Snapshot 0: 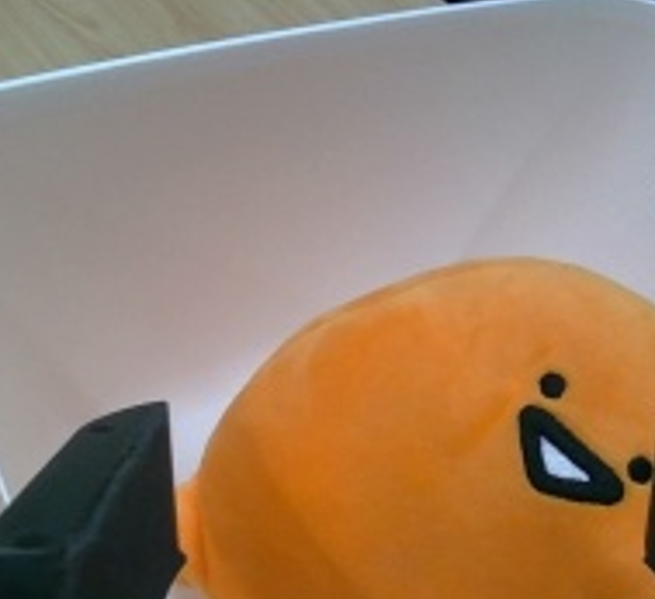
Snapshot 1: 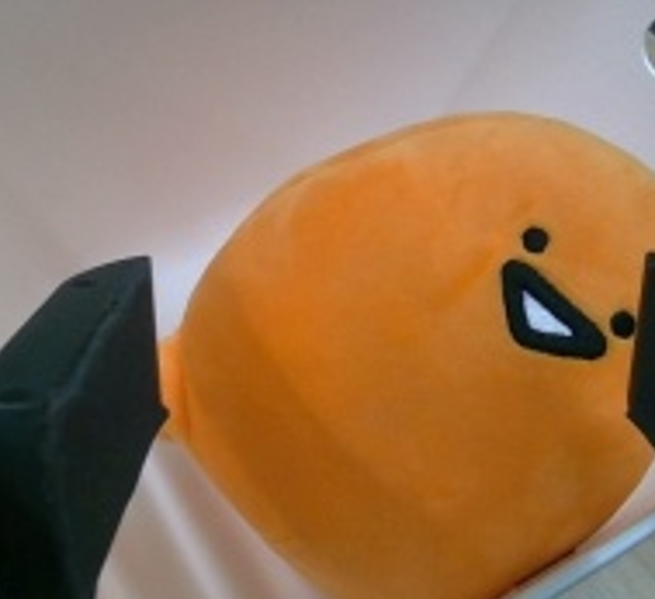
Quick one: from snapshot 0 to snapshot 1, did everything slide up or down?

up

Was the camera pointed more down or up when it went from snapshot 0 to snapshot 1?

down

